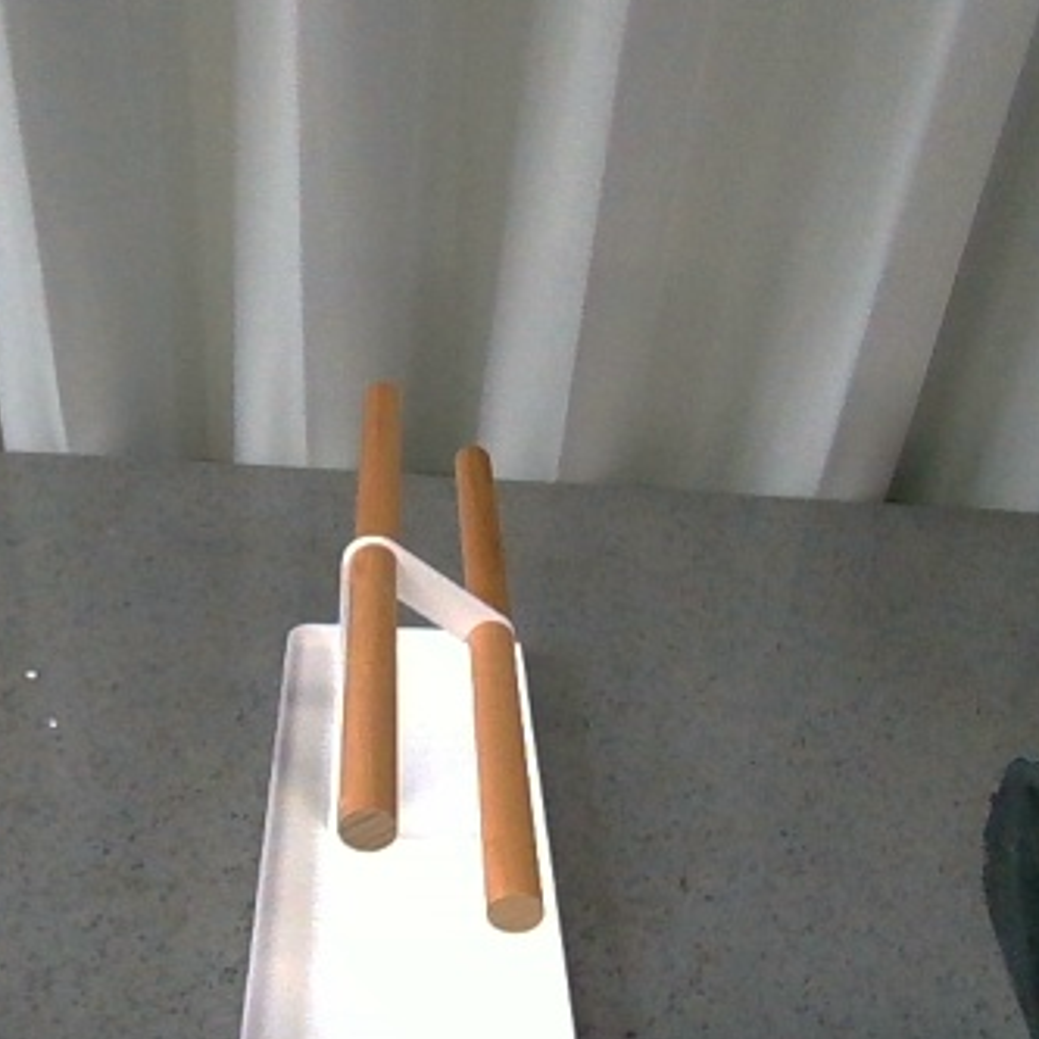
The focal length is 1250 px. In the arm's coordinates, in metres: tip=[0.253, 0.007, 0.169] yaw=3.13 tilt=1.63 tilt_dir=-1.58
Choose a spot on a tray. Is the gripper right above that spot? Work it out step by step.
Tray: pixel (404, 1031)
Spot straight below the gripper: below the image
Error right in the image ≈ 0.015 m
Error up in the image ≈ 0.209 m
Image right, in the arm's axes = (cos(yaw), sin(yaw)) = (cos(3.13), sin(3.13)) = (-1.000, 0.012)
Image up, in the arm's axes = (-sin(yaw), cos(yaw)) = (-0.012, -1.000)
Move = error right × image right + error up × image up = 0.015 × (-1.000, 0.012) + 0.209 × (-0.012, -1.000) = (-0.018, -0.209) m
New position = tip + move = (0.253, 0.007) + (-0.018, -0.209) = (0.235, -0.202) m
Length of the move = √((-0.018)² + (-0.209)²) = 0.210 m
Lined up (within 0.02 m)? 0.210 ≥ 0.02, so no
